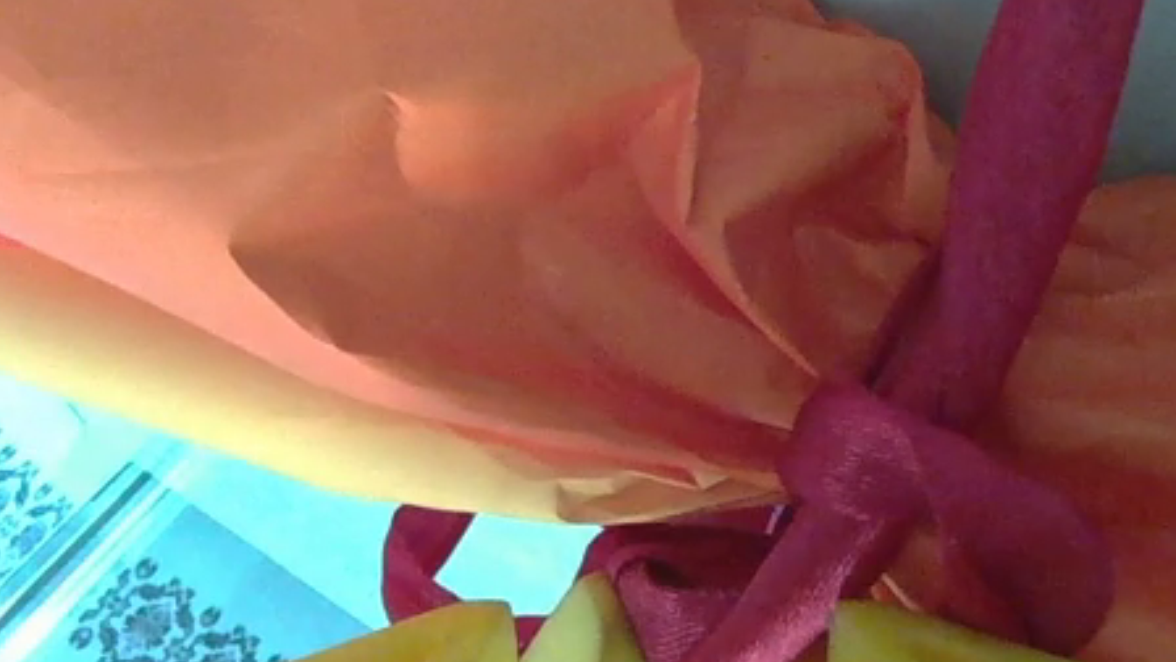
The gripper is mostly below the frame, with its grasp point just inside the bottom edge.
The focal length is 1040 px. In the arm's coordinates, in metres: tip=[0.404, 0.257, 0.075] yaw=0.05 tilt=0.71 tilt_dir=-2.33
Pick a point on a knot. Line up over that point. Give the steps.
Knot: pixel (864, 471)
Going straight down, the gripper lands at: (715, 582)
Error right in the image: about 0.009 m
Error up in the image: about 0.015 m
Image right, in the arm's axes = (cos(yaw), sin(yaw)) = (cos(0.05), sin(0.05)) = (0.999, 0.050)
Image up, in the arm's axes = (-sin(yaw), cos(yaw)) = (-0.050, 0.999)
Move = error right * image right + error up * image up = 0.009 * (0.999, 0.050) + 0.015 * (-0.050, 0.999) = (0.008, 0.015) m
New position = tip + move = (0.404, 0.257) + (0.008, 0.015) = (0.412, 0.272) m
Length of the move = sqrt(0.008^2 + 0.015^2) = 0.017 m
Lined up before moving (within 0.02 m)? 0.017 < 0.02, so yes
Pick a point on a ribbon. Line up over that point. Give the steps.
Ribbon: pixel (1032, 145)
Going straight down, the gripper lands at: (715, 582)
Error right in the image: about 0.010 m
Error up in the image: about 0.034 m
Image right, in the arm's axes = (cos(yaw), sin(yaw)) = (cos(0.05), sin(0.05)) = (0.999, 0.050)
Image up, in the arm's axes = (-sin(yaw), cos(yaw)) = (-0.050, 0.999)
Move = error right * image right + error up * image up = 0.010 * (0.999, 0.050) + 0.034 * (-0.050, 0.999) = (0.008, 0.034) m
New position = tip + move = (0.404, 0.257) + (0.008, 0.034) = (0.412, 0.291) m
Length of the move = sqrt(0.008^2 + 0.034^2) = 0.035 m
Lined up before moving (within 0.02 m)? 0.035 >= 0.02, so no
